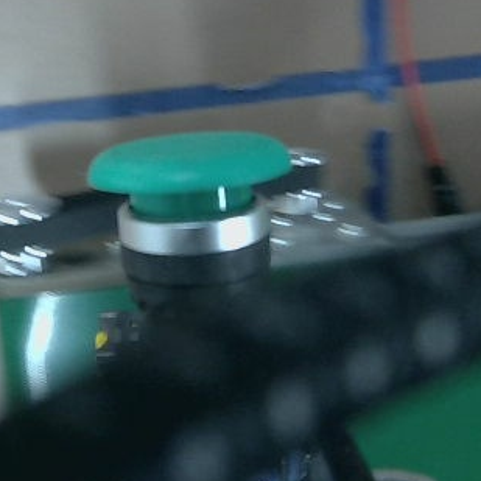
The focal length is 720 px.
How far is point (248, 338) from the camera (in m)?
0.13
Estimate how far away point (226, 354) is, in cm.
12.5
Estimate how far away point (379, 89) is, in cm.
29.6
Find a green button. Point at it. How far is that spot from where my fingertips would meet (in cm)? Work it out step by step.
Where the fingertips would meet: pixel (206, 439), depth ~ 16.0 cm
Green button: pixel (186, 176), depth ~ 18.5 cm
Ahead = object depth - fingertip depth = 18.5 - 16.0 = 2.5 cm
Right of the fingertips ~ -0.3 cm
Down from the fingertips ~ -5.8 cm
Distance = sqrt(ahead**2 + right**2 + down**2) = sqrt(2.5**2 + (-0.3)**2 + (-5.8)**2) = 6.3 cm
